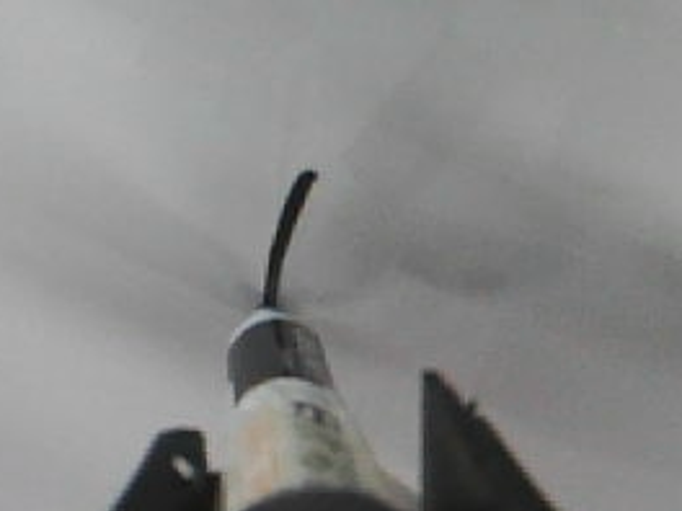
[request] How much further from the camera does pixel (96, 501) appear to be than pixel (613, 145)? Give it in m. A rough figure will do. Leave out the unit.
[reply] 0.16
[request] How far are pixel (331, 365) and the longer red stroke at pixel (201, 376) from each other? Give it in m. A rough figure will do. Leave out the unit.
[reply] not in the image
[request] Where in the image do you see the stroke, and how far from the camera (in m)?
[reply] (285, 230), 0.20 m
